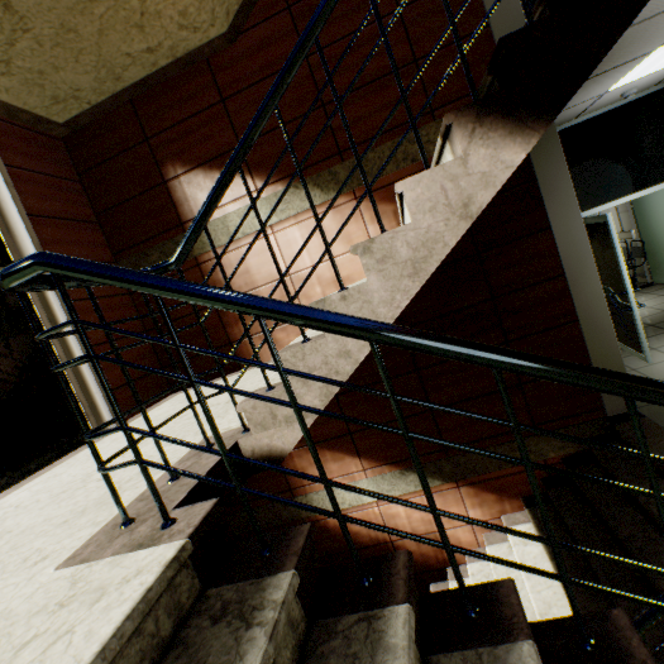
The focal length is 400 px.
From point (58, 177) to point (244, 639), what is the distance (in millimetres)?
5207

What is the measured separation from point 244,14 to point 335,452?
485 cm

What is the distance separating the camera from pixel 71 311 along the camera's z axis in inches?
51.2

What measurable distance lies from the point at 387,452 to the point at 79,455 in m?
3.14

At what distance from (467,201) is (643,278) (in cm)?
961

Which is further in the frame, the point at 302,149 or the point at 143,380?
the point at 143,380

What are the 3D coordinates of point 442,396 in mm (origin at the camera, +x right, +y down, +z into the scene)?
(1258, 737, 4575)

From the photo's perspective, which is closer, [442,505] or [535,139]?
[535,139]

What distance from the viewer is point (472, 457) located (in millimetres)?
4603

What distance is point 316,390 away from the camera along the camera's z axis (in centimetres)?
195

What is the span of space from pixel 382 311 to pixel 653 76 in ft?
17.7

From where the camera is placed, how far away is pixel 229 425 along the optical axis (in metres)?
2.44

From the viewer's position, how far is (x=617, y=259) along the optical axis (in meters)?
4.95

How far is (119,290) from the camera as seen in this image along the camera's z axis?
4.91m

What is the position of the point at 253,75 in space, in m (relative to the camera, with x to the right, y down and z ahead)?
(-0.83, -2.72, 4.34)

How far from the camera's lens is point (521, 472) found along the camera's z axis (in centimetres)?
456

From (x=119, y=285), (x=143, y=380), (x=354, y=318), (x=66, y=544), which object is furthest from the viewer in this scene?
(x=143, y=380)

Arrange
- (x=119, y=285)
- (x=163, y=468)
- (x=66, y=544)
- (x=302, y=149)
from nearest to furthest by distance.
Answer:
(x=119, y=285), (x=163, y=468), (x=66, y=544), (x=302, y=149)

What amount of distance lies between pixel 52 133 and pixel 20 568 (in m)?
4.94

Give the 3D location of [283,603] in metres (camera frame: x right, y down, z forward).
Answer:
(-0.13, 0.73, 1.07)

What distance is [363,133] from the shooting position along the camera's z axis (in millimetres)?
4245

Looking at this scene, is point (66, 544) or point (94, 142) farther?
point (94, 142)

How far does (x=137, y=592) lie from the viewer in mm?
1051
